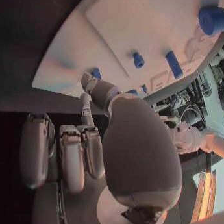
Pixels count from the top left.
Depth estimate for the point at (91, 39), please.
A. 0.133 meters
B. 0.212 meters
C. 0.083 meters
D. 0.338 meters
C
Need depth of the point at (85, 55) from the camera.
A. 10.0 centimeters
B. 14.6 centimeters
A
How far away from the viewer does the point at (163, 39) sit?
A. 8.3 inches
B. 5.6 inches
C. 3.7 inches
C
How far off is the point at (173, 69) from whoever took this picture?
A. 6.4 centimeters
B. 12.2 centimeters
B
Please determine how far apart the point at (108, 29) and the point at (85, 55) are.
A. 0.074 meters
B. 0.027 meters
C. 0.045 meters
C
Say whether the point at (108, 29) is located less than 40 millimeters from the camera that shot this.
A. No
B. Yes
A
